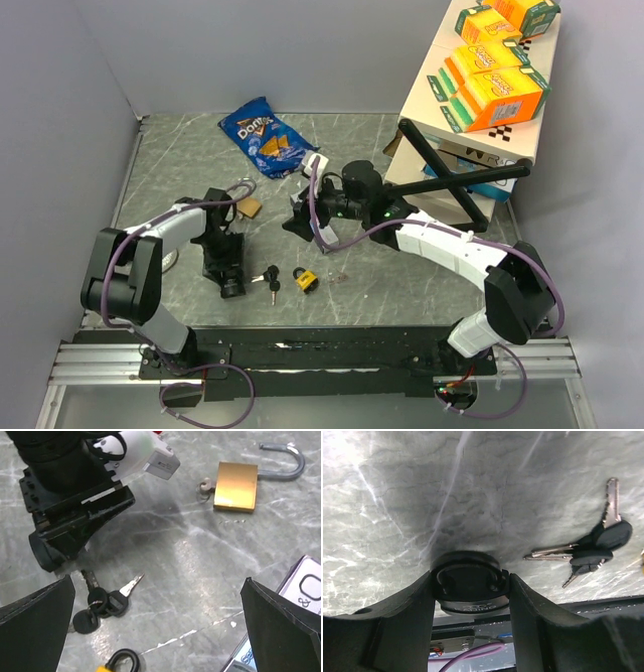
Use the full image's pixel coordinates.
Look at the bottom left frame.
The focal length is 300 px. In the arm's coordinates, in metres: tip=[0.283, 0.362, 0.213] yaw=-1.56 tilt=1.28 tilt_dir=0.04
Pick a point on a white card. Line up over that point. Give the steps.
White card: at (313, 590)
Going straight down, the gripper lands at: (182, 637)
Gap right in the picture ≈ 0.134 m
Gap up in the picture ≈ 0.040 m
Picture right, in the arm's axes = (cos(yaw), sin(yaw)) = (cos(-1.56), sin(-1.56)) = (0.011, -1.000)
Picture up, in the arm's axes = (-sin(yaw), cos(yaw)) = (1.000, 0.011)
Move = gap right × picture right + gap up × picture up = 0.134 × (0.011, -1.000) + 0.040 × (1.000, 0.011) = (0.041, -0.134) m
Target = tip + move = (0.283, 0.362) + (0.041, -0.134) = (0.324, 0.228) m
Length of the move = √(0.041² + (-0.134)²) = 0.140 m
Lined up before moving (within 0.02 m)? 0.140 ≥ 0.02, so no
